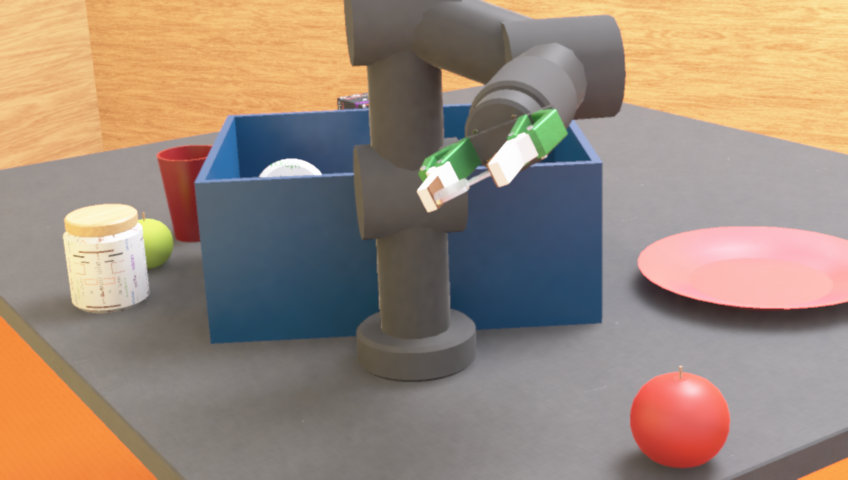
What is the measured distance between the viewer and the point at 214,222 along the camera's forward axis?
49.56 inches

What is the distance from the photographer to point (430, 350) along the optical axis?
1179mm

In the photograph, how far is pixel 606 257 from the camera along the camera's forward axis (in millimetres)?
1500

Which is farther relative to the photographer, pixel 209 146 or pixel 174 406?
pixel 209 146

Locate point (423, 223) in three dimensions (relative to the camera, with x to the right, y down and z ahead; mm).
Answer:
(0, -15, 1162)

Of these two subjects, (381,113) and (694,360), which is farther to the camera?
(694,360)

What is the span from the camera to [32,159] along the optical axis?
4.565 m

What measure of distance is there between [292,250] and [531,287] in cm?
24.4

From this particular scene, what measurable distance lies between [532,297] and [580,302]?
0.050 meters

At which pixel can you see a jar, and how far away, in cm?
[105, 258], 136.9 cm

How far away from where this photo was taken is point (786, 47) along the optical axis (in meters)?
3.525

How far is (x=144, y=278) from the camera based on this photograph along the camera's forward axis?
4.631 ft

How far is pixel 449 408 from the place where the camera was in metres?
1.135

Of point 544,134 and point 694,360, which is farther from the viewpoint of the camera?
point 694,360

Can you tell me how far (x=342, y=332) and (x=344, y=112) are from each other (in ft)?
1.095

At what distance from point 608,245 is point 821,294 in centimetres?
28.0

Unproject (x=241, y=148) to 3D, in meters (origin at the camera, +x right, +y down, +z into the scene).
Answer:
(-0.219, -0.110, 1.534)

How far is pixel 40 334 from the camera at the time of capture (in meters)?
1.342
